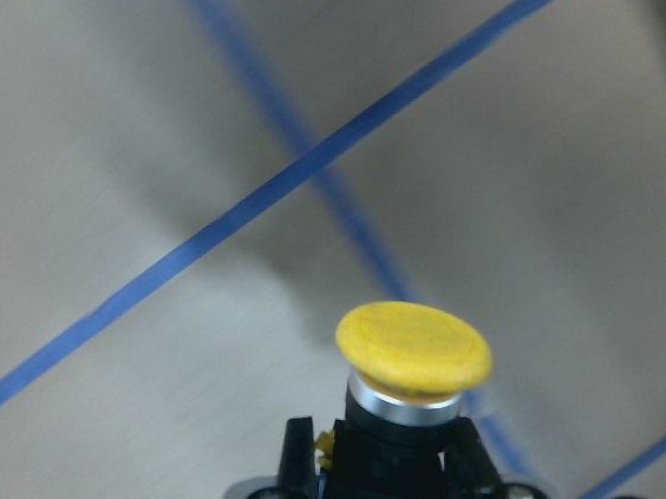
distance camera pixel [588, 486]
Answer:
304 mm.
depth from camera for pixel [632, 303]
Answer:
285 mm.
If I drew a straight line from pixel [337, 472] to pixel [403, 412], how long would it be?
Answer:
22 mm.
